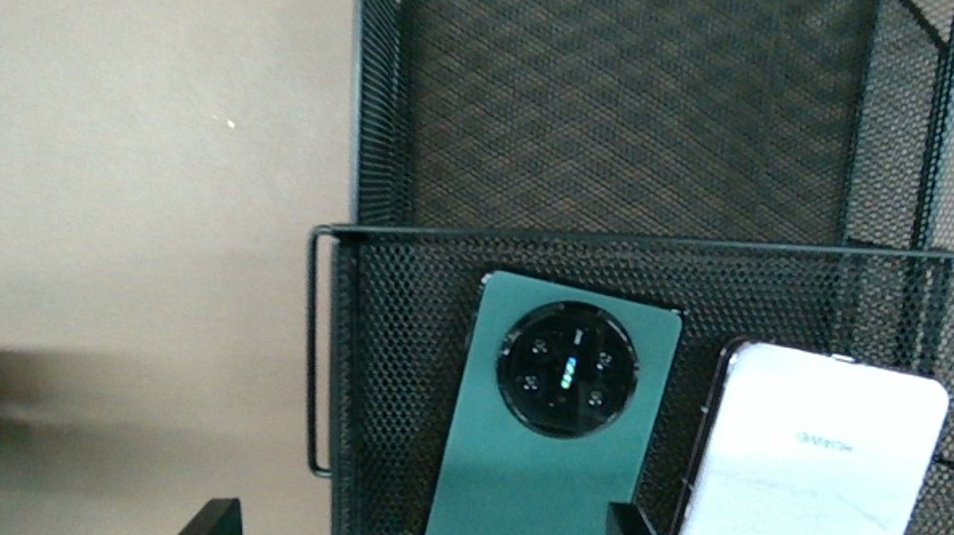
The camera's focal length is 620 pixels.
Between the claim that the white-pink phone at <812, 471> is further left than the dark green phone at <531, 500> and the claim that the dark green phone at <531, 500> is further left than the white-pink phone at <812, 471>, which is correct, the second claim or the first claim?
The second claim.
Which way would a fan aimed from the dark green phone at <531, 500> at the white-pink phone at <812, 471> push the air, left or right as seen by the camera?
Right.
